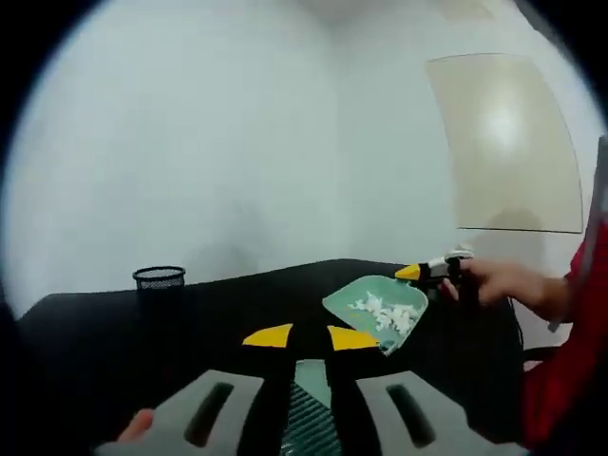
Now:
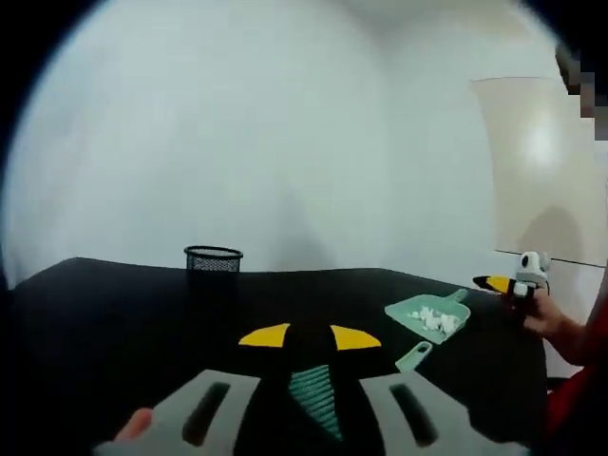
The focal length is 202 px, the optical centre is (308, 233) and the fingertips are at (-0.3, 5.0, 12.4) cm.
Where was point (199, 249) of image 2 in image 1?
[146, 271]
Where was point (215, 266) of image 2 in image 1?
[161, 285]
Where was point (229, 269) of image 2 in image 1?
[174, 285]
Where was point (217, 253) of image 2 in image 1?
[161, 273]
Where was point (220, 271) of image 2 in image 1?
[167, 288]
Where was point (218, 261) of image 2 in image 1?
[163, 281]
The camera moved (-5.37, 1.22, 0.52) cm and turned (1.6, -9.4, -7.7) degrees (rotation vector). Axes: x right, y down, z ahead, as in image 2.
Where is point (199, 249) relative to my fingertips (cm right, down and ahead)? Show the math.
Match in image 1: (146, 271)
Lens distortion: too large to triangulate
Depth by eye: about 27.6 cm
Right of the camera: about -16.7 cm
Down from the camera: about 2.4 cm
From the fingertips = (right, down, depth) - fingertips = (-16.7, 2.4, 27.6) - (-0.3, 5.0, 12.4) = (-16.4, -2.6, 15.2) cm
Would closing now pinch that exact spot? no
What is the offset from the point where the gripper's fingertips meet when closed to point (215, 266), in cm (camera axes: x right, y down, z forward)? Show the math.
Match in image 1: (161, 285)
Lens distortion: too large to triangulate
Depth by eye: about 23.2 cm
Right of the camera: about -11.8 cm
Down from the camera: about 4.1 cm
From the fingertips = (right, down, depth) - fingertips = (-11.8, 4.1, 23.2) - (-0.3, 5.0, 12.4) = (-11.5, -0.9, 10.8) cm
Would closing now pinch that exact spot? no
